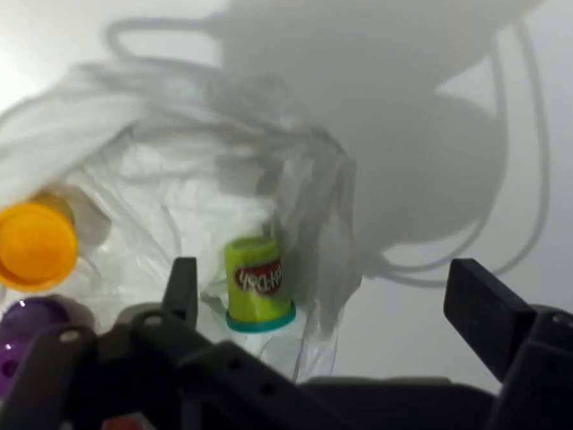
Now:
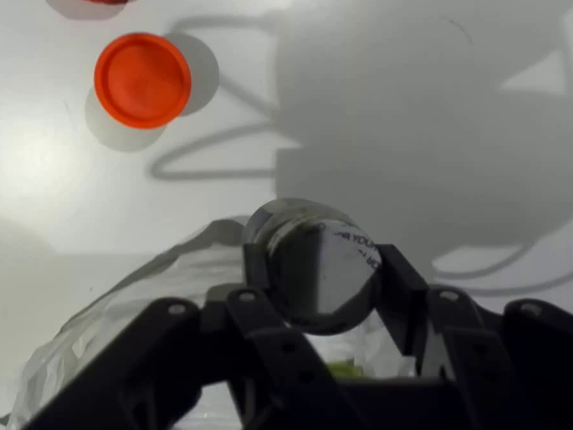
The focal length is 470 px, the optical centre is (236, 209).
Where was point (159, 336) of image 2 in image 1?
on the gripper
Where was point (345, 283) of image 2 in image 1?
moved
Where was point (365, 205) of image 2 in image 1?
[285, 56]
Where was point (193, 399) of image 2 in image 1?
on the gripper
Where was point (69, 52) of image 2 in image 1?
out of view
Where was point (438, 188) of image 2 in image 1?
[360, 42]
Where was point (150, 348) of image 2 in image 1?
on the gripper
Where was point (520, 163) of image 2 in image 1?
[441, 22]
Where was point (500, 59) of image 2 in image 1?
out of view
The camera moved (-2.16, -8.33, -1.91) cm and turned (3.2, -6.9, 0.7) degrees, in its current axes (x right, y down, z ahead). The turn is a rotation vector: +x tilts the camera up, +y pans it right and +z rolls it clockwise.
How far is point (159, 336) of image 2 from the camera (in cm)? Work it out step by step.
Match in image 1: it moves with the camera, so can't triangulate
Depth by eye: about 10.8 cm
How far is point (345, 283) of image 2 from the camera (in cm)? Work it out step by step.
Match in image 1: it moved, so can't triangulate
Depth by eye: about 15.3 cm
